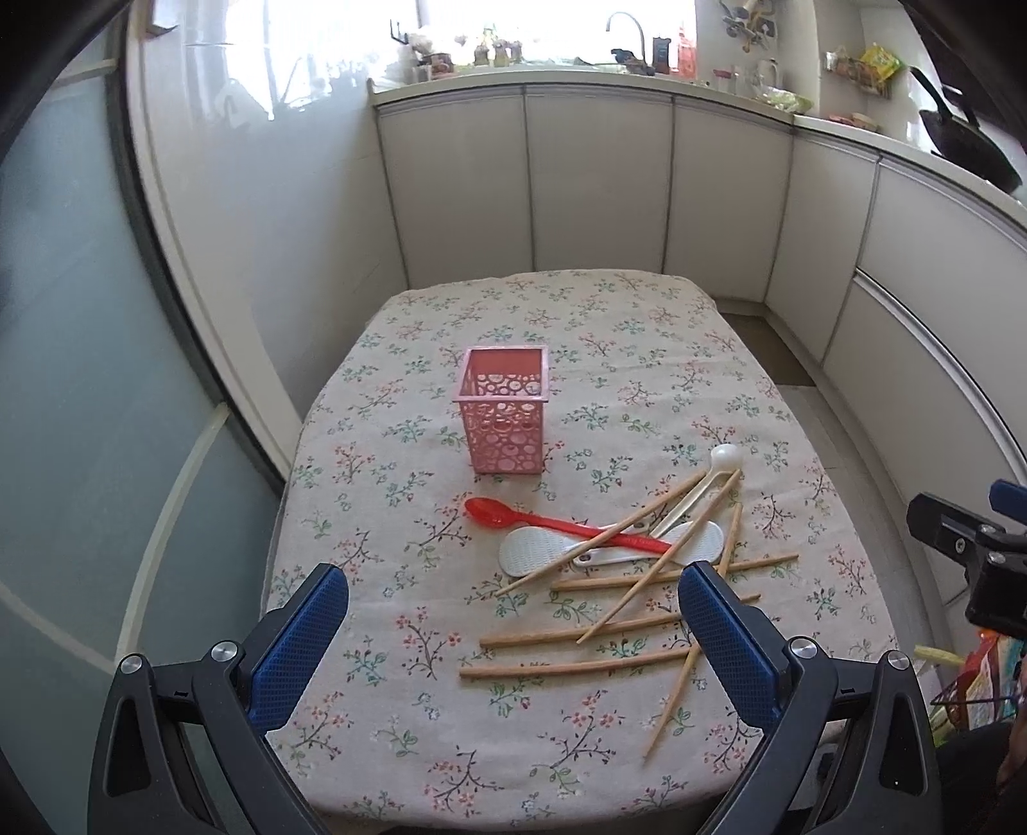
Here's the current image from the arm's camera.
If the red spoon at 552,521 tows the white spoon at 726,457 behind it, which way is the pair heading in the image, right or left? Left.
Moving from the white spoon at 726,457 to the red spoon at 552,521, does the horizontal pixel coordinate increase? No.
